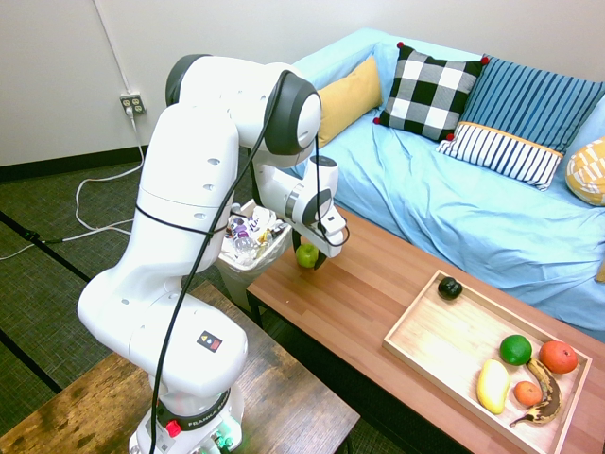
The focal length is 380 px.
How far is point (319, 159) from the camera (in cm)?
91.0
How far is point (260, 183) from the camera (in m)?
0.86
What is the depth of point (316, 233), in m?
1.03
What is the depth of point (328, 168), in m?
0.89
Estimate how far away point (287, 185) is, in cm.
87.3
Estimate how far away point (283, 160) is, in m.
0.69
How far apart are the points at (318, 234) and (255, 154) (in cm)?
33.6
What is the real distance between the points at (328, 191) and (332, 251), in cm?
18.4
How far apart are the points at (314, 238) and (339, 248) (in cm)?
7.7
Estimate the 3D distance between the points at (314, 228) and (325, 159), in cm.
20.2
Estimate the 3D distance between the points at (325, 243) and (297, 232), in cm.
12.7
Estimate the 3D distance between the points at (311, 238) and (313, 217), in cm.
19.4
